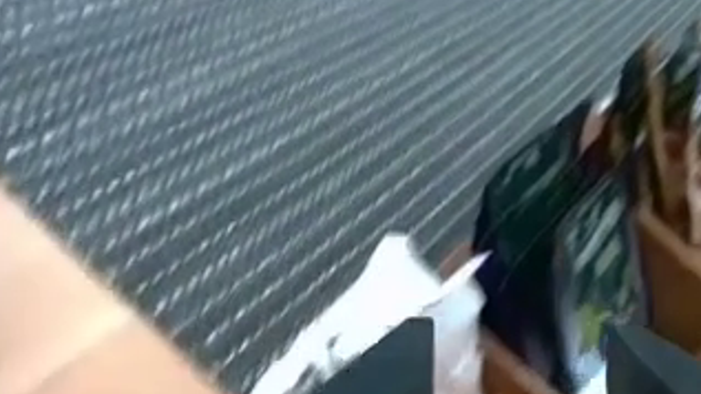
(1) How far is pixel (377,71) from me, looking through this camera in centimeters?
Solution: 27.9
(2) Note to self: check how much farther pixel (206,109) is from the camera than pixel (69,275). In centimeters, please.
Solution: 5.0
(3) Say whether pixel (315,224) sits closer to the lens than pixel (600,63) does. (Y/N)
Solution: Y
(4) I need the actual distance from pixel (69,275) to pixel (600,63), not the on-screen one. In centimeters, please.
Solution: 26.2
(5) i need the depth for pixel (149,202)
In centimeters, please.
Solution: 20.8
